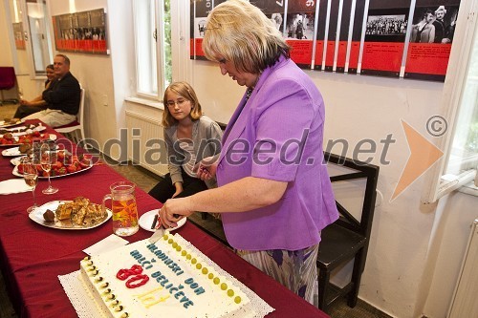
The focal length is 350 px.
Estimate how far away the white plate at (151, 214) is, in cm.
132.5
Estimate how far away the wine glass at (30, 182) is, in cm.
142.0
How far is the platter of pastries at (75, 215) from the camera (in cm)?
131.2
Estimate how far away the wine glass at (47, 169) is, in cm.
162.2
